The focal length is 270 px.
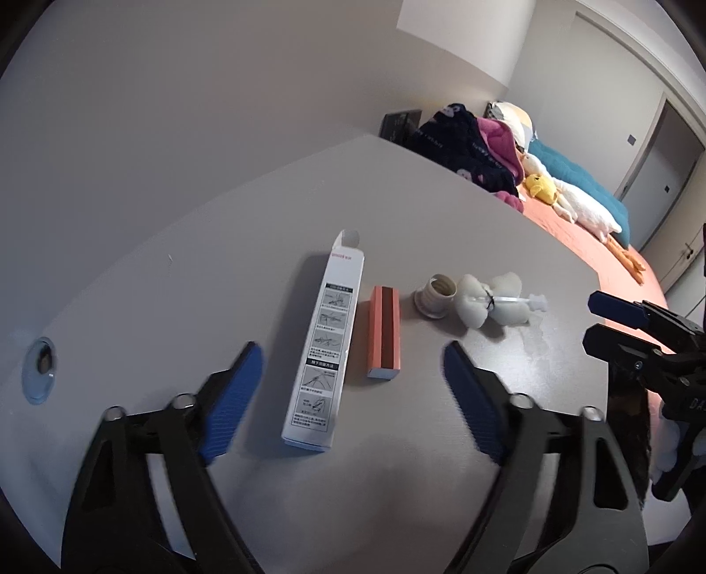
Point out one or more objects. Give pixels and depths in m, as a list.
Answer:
- orange box (385, 331): 0.178 m
- grey counter (177, 283): 0.190 m
- small grey cap (435, 295): 0.202 m
- white carton (324, 342): 0.157 m

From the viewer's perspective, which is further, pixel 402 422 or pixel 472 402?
pixel 402 422

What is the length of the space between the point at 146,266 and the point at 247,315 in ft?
0.376

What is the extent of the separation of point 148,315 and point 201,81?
20.0 centimetres

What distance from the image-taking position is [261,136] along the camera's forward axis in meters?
0.265

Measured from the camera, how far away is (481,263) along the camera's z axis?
274 mm

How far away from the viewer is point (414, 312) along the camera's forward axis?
0.710 ft

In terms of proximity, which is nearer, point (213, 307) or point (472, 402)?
point (472, 402)

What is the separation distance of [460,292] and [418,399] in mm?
91

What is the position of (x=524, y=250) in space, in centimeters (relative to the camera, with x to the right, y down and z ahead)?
(23.1, -4.2, 31.3)

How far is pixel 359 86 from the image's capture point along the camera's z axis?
13.43 inches

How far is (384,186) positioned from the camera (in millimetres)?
336

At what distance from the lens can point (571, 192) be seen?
1138mm

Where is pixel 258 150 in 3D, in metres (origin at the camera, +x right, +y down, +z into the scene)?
(-0.110, -0.152, 0.275)

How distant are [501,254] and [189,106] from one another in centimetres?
36.5

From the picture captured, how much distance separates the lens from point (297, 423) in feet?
0.407

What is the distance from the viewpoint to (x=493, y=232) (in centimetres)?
32.1

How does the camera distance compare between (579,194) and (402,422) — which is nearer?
(402,422)
